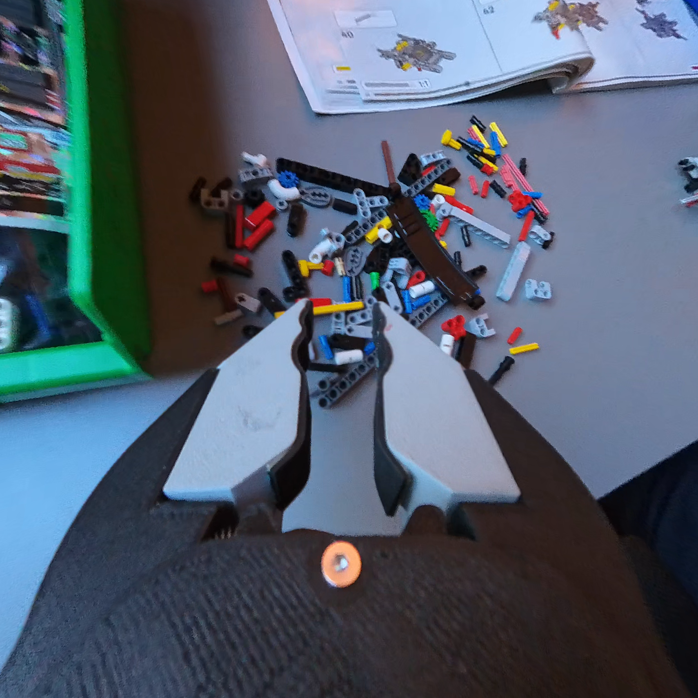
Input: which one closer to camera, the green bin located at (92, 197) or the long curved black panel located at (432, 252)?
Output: green bin
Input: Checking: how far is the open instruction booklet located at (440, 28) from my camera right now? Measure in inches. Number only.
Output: 11.1
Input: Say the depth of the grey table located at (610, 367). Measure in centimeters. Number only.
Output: 26.3
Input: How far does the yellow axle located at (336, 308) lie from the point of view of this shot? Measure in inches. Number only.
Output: 8.1
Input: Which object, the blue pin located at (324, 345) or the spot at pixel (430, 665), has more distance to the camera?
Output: blue pin located at (324, 345)
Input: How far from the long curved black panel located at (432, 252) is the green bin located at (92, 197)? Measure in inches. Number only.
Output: 7.6
